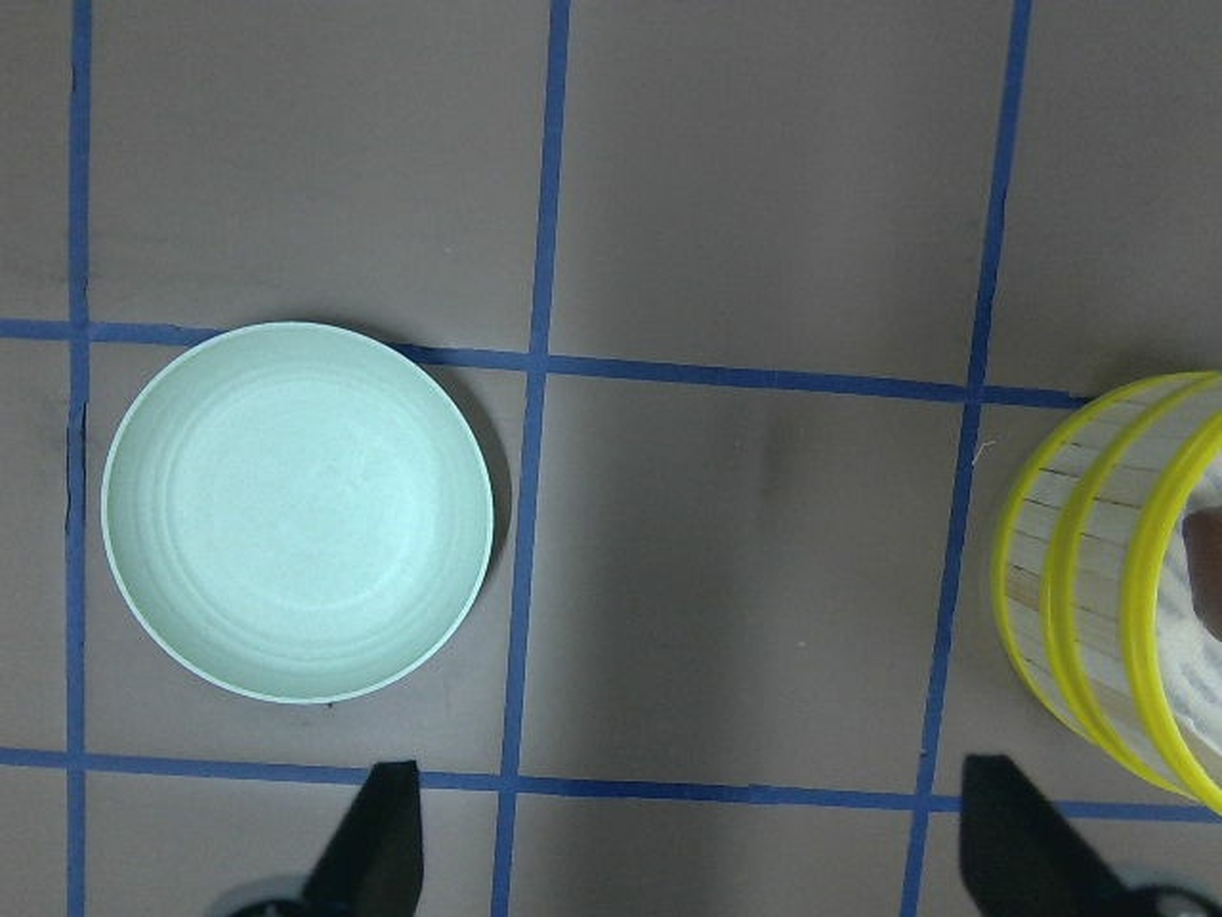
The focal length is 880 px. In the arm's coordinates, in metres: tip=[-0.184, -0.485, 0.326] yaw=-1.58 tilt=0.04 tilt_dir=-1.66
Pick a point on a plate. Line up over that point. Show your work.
Plate: pixel (298, 491)
Where the gripper would land: (616, 500)
Error right in the image: about -0.173 m
Error up in the image: about 0.008 m
Image right, in the arm's axes = (cos(yaw), sin(yaw)) = (cos(-1.58), sin(-1.58)) = (-0.009, -1.000)
Image up, in the arm's axes = (-sin(yaw), cos(yaw)) = (1.000, -0.009)
Move = error right * image right + error up * image up = -0.173 * (-0.009, -1.000) + 0.008 * (1.000, -0.009) = (0.010, 0.173) m
Goal = tip + move = (-0.184, -0.485) + (0.010, 0.173) = (-0.174, -0.312) m
Distance to move = sqrt(0.010^2 + 0.173^2) = 0.173 m
Lined up to begin with (within 0.02 m)? 0.173 >= 0.02, so no
